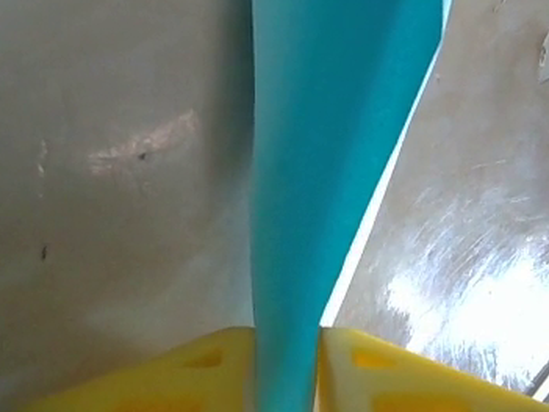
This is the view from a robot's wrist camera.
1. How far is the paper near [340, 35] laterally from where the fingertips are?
right 8 millimeters
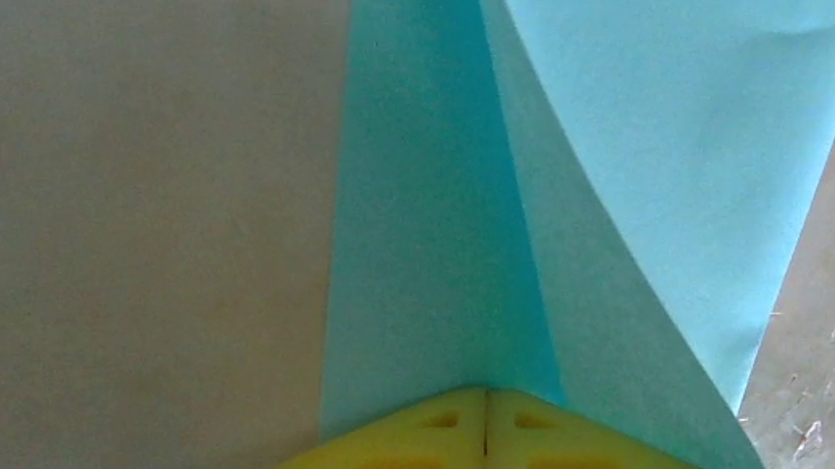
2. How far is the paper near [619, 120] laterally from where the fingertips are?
right 18 millimeters
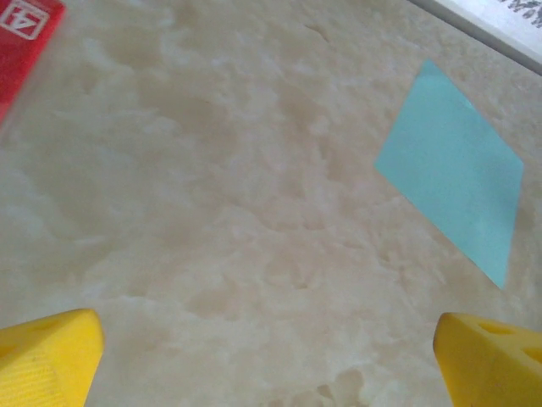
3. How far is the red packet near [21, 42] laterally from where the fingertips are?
left 142 millimeters
